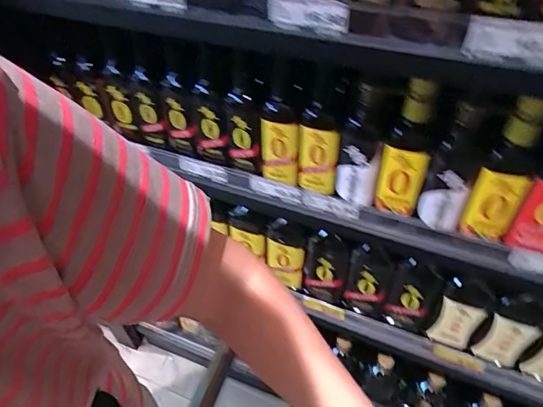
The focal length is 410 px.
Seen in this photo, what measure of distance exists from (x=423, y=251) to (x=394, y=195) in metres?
0.100

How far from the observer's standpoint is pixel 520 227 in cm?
56.7

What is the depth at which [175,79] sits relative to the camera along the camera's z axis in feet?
2.182

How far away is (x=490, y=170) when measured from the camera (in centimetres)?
53.4

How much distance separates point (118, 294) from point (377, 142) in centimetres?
43.4

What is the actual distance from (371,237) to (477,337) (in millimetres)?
286

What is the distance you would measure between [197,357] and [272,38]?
3.287 feet

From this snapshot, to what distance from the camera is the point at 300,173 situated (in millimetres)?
674

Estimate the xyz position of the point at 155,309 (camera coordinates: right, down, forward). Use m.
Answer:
(-0.077, 0.070, 0.275)

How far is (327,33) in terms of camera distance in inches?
18.74

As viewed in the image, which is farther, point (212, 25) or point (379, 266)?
point (379, 266)

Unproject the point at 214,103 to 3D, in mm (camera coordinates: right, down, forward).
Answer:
(-90, -158, 658)

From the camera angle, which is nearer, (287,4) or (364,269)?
(287,4)

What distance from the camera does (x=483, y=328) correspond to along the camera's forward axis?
721 mm

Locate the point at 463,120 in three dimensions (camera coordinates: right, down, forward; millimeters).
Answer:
(234, -102, 505)

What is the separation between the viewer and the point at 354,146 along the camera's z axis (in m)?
0.591

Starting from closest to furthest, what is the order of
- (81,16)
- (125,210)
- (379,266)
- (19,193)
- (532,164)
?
1. (19,193)
2. (125,210)
3. (532,164)
4. (81,16)
5. (379,266)

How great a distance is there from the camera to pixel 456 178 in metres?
0.552

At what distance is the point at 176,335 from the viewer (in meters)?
1.192

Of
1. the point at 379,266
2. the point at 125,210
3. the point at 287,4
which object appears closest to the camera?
the point at 125,210

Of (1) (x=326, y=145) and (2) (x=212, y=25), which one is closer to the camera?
(2) (x=212, y=25)

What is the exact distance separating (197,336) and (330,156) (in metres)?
0.775

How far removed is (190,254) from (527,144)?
433 millimetres
